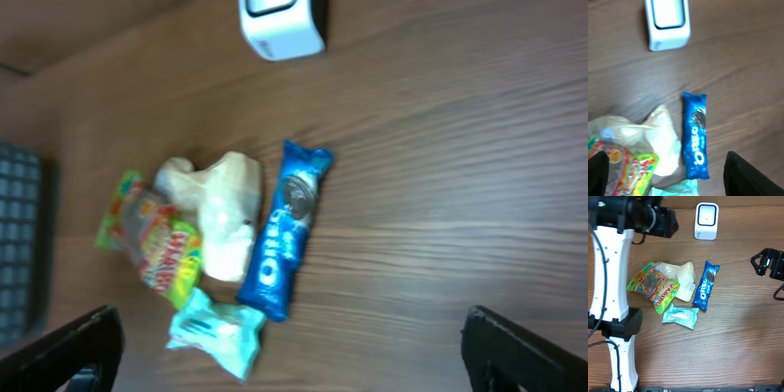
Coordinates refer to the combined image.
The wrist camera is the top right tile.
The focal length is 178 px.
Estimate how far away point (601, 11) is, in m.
0.416
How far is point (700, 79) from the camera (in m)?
0.445
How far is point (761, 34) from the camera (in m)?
0.494
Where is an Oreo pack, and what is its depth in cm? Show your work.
Position in the image: (696, 135)
Edges: (693, 94), (696, 179)
Size in the image = √((696 - 693)² + (179 - 94)²) = 85 px
Actual size ≈ 18.6 cm
Depth = focal length × actual size / size in the image = 178 × 18.6 / 85 = 39.0 cm
